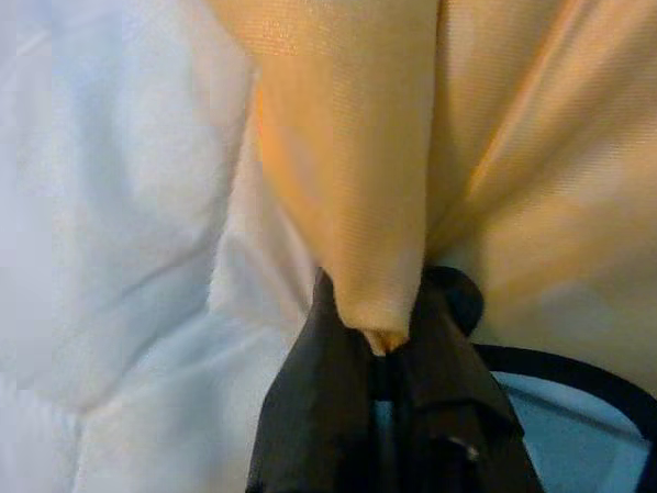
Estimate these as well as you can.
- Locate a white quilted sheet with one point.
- 92,205
